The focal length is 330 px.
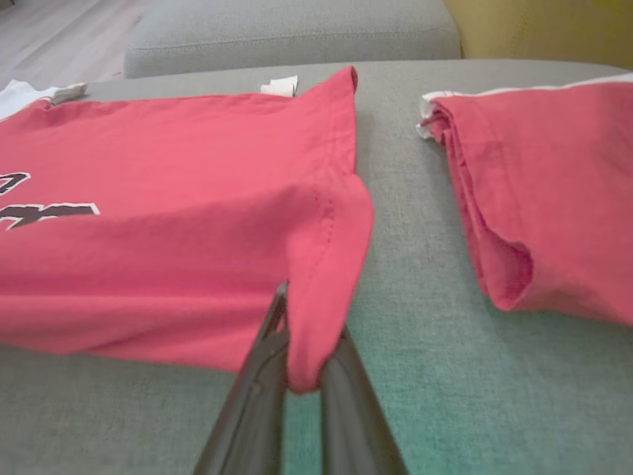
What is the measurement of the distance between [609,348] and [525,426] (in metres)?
0.055

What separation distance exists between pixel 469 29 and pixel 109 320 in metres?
0.639

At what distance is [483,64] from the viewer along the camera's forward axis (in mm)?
341

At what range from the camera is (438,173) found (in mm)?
207

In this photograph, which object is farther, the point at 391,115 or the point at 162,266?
the point at 391,115

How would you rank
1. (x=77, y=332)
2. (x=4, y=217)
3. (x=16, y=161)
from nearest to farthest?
(x=77, y=332) < (x=4, y=217) < (x=16, y=161)

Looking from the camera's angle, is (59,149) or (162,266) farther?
(59,149)

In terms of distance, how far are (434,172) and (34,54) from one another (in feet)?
6.769

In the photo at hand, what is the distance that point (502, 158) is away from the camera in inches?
6.01

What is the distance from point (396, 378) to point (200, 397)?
0.082 meters

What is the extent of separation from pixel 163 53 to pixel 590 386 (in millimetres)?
621

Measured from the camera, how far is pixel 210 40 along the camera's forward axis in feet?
1.660

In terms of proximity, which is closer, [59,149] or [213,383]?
[213,383]

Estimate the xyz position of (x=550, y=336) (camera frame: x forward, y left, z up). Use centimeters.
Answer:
(14.2, -10.3, -4.3)

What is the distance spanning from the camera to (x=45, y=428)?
0.119m

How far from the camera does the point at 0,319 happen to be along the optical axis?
0.122 meters

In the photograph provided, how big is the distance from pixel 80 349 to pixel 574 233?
0.687 feet

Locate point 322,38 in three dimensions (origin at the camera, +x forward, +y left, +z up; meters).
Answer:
(0.505, -0.007, 0.296)

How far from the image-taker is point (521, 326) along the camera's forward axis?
0.145 metres

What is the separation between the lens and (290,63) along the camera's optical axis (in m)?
0.512

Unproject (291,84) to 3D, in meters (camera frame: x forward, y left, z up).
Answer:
(0.292, 0.023, 0.133)

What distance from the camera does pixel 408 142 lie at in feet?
0.749

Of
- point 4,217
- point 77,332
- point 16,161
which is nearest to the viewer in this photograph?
point 77,332
